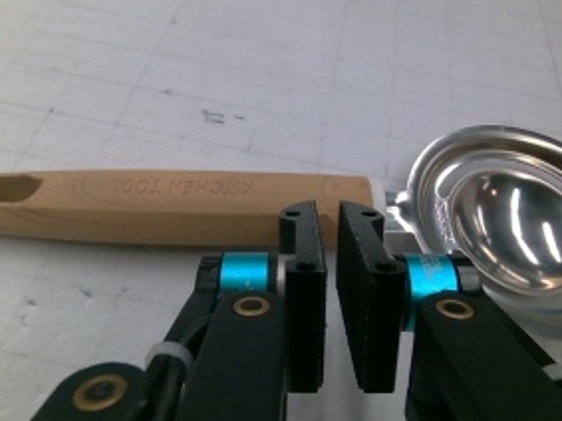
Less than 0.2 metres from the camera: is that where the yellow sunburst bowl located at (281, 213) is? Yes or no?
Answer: No yellow sunburst bowl in view
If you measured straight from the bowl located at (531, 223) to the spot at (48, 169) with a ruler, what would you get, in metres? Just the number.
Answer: 0.157
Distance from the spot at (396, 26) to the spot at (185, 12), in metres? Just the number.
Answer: 0.096
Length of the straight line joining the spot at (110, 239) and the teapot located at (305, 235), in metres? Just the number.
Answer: Not in the image
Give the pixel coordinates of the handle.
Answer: (153, 207)
